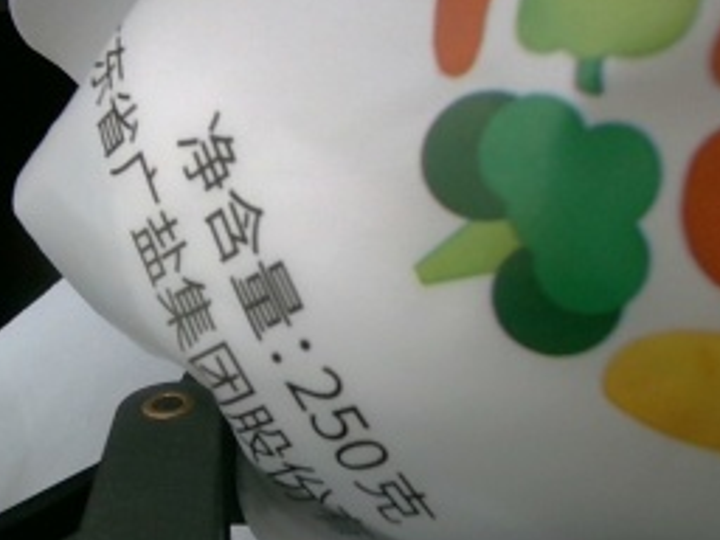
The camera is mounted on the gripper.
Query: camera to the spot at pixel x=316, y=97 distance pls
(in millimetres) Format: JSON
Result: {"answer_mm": 55}
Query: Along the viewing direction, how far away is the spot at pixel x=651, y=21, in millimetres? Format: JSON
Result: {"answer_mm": 43}
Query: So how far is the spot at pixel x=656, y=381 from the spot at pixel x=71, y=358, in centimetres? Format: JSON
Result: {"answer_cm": 32.3}
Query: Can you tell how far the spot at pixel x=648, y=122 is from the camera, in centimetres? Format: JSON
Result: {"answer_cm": 4.5}
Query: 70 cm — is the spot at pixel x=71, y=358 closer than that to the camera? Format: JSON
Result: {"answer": true}
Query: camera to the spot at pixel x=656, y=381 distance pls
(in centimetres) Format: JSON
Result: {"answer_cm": 5.1}
